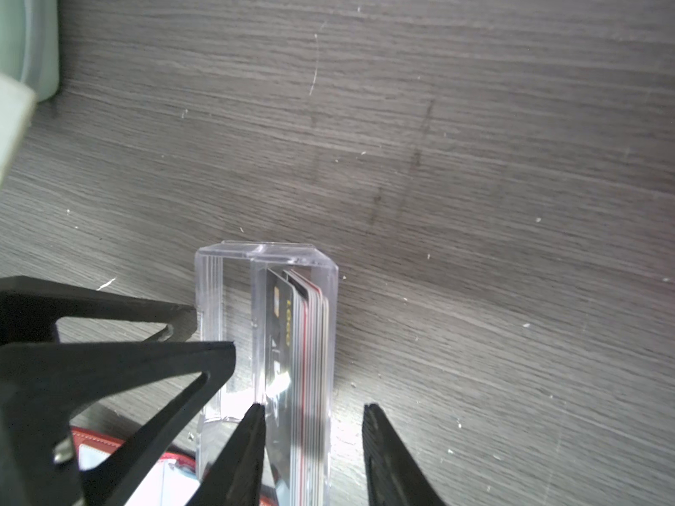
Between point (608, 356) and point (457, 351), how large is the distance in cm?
6.1

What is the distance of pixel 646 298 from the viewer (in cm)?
13.2

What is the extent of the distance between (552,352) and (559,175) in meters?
0.076

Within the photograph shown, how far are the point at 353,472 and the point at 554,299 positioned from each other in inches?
5.24

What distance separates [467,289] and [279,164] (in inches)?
4.54

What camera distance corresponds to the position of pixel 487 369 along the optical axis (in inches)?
5.69

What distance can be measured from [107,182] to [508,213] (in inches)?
9.33

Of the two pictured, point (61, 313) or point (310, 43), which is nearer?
point (61, 313)

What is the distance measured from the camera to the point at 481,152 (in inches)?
5.48

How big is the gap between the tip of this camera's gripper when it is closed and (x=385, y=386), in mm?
71

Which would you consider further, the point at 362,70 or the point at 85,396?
the point at 362,70

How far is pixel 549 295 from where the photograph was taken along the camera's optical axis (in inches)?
5.43

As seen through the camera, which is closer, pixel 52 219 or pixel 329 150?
pixel 329 150

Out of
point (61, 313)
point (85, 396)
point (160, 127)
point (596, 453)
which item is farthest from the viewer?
point (160, 127)

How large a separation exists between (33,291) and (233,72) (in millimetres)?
139

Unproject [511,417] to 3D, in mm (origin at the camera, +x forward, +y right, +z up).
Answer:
(144, 83, -75)

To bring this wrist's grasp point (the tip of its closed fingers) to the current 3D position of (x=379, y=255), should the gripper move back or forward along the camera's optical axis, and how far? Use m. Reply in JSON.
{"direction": "forward", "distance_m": 0.057}

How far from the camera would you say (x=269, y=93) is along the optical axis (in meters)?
0.155

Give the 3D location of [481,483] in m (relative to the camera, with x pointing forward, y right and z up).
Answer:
(0.148, 0.072, -0.109)

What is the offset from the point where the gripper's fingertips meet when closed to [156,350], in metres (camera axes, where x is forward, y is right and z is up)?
(0.009, -0.060, 0.017)

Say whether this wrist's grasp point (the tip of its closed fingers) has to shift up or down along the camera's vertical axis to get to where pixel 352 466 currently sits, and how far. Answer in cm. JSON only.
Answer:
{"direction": "down", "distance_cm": 6.1}

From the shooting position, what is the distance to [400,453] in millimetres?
71

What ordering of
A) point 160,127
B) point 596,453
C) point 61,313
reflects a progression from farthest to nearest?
1. point 160,127
2. point 596,453
3. point 61,313

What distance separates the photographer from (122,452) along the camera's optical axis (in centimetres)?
10.1

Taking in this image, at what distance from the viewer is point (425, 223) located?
0.477 feet

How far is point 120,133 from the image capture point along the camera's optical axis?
17.4cm

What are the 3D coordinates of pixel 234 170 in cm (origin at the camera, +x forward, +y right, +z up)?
(16.1, -6.1, 4.5)
